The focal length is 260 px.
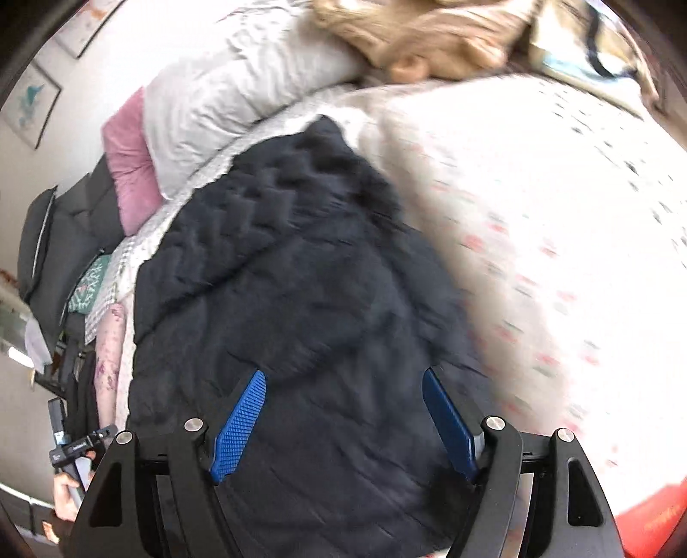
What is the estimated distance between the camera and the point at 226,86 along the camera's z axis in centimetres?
54.3

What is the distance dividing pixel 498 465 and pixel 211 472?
7.7cm

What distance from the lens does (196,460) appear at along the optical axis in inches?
2.06

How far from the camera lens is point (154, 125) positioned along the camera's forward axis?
0.574 m

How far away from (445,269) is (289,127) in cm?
65.1

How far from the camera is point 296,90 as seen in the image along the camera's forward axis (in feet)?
1.993

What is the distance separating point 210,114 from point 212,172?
0.656 ft

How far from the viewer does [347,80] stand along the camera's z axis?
0.610 m

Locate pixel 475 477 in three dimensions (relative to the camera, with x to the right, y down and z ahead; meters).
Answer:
(0.035, 0.050, 0.056)

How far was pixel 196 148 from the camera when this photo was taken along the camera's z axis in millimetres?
662

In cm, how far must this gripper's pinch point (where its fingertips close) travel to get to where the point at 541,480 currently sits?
10.0

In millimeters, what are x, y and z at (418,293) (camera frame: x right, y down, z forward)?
(54, -5, 203)

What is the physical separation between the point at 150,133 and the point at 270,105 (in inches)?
17.78

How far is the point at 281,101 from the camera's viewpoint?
627 mm

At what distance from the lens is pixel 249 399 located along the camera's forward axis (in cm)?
9.2

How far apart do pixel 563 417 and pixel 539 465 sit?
10.4 centimetres

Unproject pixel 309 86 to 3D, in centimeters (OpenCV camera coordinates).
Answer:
(-12.0, -64.5, 60.3)

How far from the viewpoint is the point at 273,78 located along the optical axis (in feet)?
1.831
